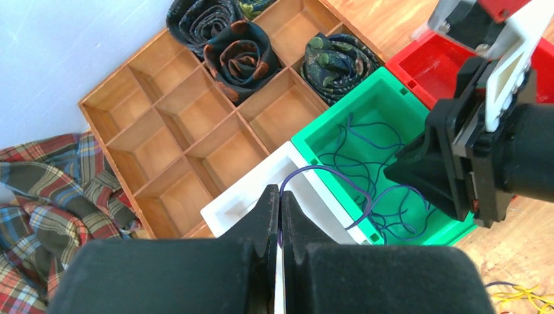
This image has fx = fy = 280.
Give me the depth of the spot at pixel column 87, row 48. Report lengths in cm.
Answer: Approx. 35.8 cm.
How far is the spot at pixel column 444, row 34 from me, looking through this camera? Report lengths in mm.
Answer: Approx. 143 mm.
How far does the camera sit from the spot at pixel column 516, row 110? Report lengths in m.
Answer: Approx. 0.159 m.
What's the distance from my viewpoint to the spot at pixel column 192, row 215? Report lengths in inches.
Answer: Approx. 14.7 in.
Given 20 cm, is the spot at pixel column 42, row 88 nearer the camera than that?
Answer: No.
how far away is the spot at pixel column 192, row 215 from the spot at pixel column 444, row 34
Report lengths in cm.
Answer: Approx. 33.7 cm.
